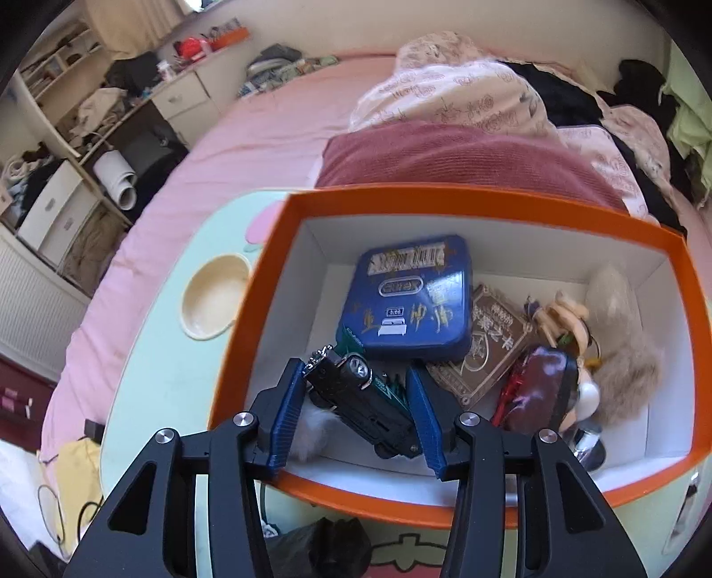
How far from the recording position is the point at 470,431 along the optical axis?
0.064m

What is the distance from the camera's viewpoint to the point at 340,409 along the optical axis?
103 millimetres

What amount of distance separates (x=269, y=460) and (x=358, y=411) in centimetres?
4.6

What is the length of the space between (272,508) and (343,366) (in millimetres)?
130

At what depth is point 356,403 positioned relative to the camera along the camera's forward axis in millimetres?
101

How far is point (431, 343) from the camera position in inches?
4.18

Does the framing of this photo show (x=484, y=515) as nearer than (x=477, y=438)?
Yes

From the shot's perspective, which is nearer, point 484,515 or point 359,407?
point 484,515

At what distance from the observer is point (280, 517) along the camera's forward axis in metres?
0.139

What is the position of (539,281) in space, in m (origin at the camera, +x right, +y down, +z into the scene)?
(0.110, -0.017, 0.136)

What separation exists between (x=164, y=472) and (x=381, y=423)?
0.078 metres

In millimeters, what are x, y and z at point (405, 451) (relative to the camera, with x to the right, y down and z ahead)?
(21, 58, 101)

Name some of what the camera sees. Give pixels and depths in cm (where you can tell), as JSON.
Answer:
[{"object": "black flashlight", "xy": [364, 399], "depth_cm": 10.0}, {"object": "orange box", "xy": [444, 201]}]

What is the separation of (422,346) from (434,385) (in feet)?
0.071

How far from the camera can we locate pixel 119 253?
59.2 cm

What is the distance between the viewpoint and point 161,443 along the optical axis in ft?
0.185

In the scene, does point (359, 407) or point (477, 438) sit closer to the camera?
point (477, 438)

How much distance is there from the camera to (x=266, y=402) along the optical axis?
3.36 inches
